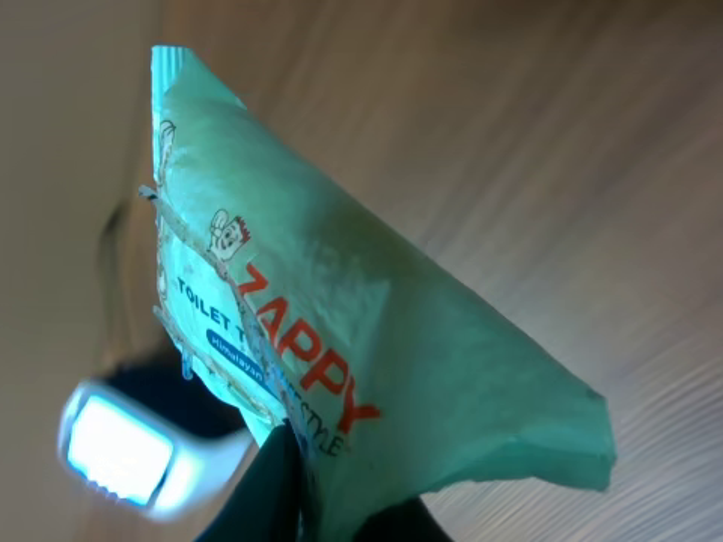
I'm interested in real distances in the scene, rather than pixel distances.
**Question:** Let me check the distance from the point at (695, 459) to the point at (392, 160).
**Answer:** 0.193 meters.

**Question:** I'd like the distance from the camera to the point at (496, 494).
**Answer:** 0.280 meters.

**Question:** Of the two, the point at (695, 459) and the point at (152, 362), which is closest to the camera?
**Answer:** The point at (695, 459).

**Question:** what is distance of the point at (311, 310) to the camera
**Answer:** 0.078 meters.

